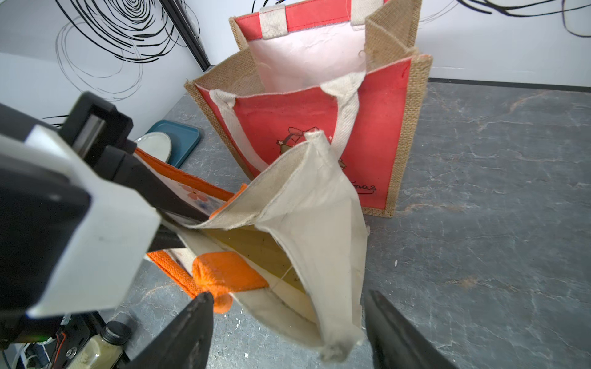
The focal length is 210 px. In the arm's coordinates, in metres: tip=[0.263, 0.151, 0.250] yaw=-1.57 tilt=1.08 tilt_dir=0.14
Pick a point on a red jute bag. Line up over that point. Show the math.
Red jute bag: at (323, 62)
Going straight down, the gripper lands at: (334, 324)
Error right in the picture ≈ 0.032 m, ignoring height (the point only appears left of the landing spot because of the viewpoint)
Error up in the picture ≈ 0.308 m
Picture right, in the arm's axes = (cos(yaw), sin(yaw)) = (cos(-1.57), sin(-1.57)) = (0.001, -1.000)
Picture up, in the arm's axes = (-sin(yaw), cos(yaw)) = (1.000, 0.001)
Move = error right × picture right + error up × picture up = 0.032 × (0.001, -1.000) + 0.308 × (1.000, 0.001) = (0.308, -0.032) m
Target = tip + move = (0.263, 0.151) + (0.308, -0.032) = (0.571, 0.119) m
Length of the move = √(0.308² + (-0.032)²) = 0.310 m
Lined up before moving (within 0.02 m)? 0.310 ≥ 0.02, so no
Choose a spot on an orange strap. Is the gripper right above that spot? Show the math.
Orange strap: at (224, 275)
Going straight down, the gripper lands at: (334, 324)
Error right in the picture ≈ -0.044 m
Error up in the picture ≈ 0.015 m
Picture right, in the arm's axes = (cos(yaw), sin(yaw)) = (cos(-1.57), sin(-1.57)) = (0.001, -1.000)
Picture up, in the arm's axes = (-sin(yaw), cos(yaw)) = (1.000, 0.001)
Move = error right × picture right + error up × picture up = -0.044 × (0.001, -1.000) + 0.015 × (1.000, 0.001) = (0.015, 0.044) m
Target = tip + move = (0.263, 0.151) + (0.015, 0.044) = (0.278, 0.195) m
Length of the move = √(0.015² + 0.044²) = 0.046 m
Lined up (within 0.02 m)? 0.046 ≥ 0.02, so no
